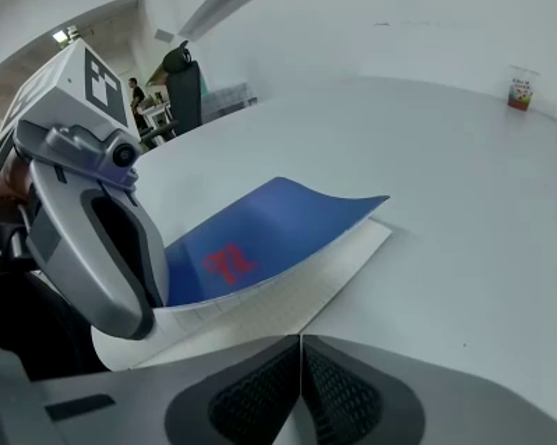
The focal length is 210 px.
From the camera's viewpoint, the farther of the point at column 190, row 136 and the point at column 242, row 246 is the point at column 190, row 136.
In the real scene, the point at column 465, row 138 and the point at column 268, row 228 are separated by 32.8 cm, point to point.
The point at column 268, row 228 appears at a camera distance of 18.5 cm.
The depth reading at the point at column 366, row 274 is 13.4 cm.
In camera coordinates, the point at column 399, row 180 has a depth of 20.0 cm.
